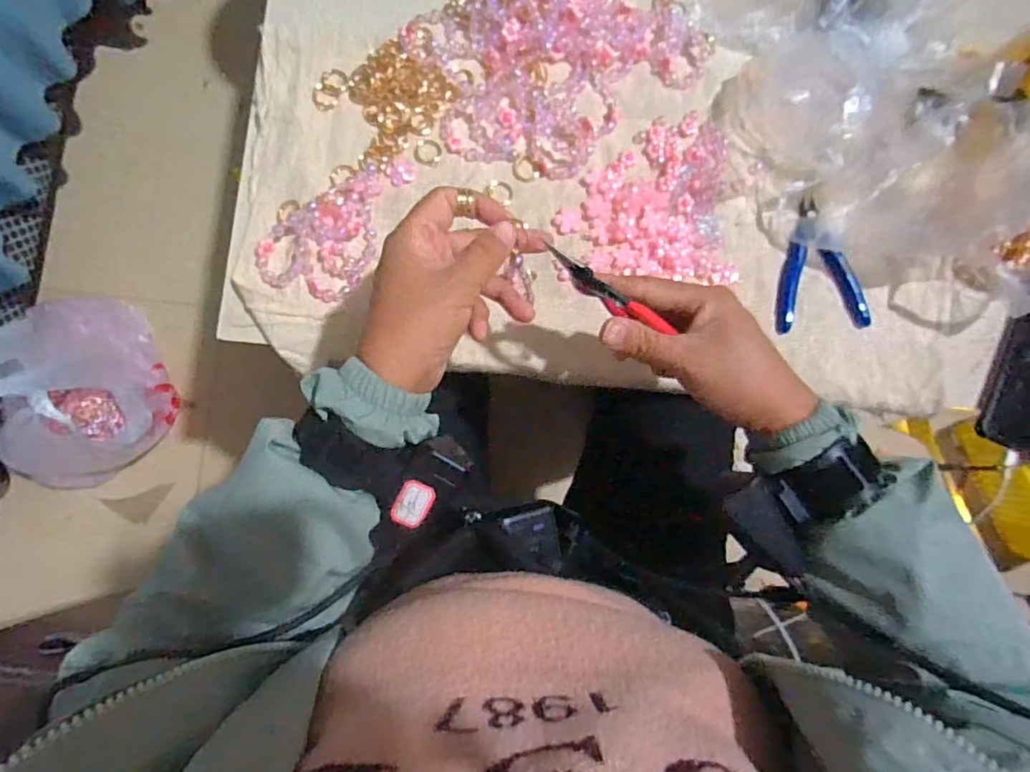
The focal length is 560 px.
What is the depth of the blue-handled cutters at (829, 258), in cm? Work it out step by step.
Opposite edges: (808, 197), (867, 327)
Real span ≈ 12.4 cm
Apparent span = √((867 − 808)² + (327 − 197)²) = 143 px
Distance from the camera = focal length × real span / apparent span = 560 × 12.4 / 143 = 48.6 cm
